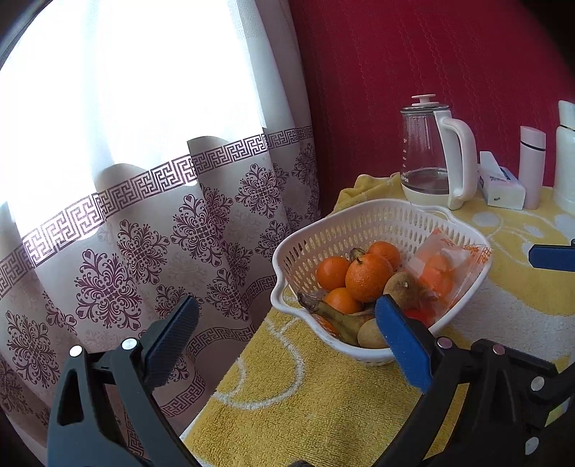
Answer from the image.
### Next, the distance between the surface at (275, 121) and the basket at (359, 223).
(A) 21.4 in (B) 4.8 in (C) 10.2 in
(A)

### Could you estimate how far the surface at (226, 193) is from the camera?
(A) 45.7 in (B) 21.9 in (C) 95.5 in
(B)

### Estimate depth: the basket at (359, 223).
(A) 2.6 in (B) 9.8 in (C) 5.1 in
(B)

### How far back from the lens is the surface at (313, 420)?
(A) 4.3 in (B) 7.8 in
(A)

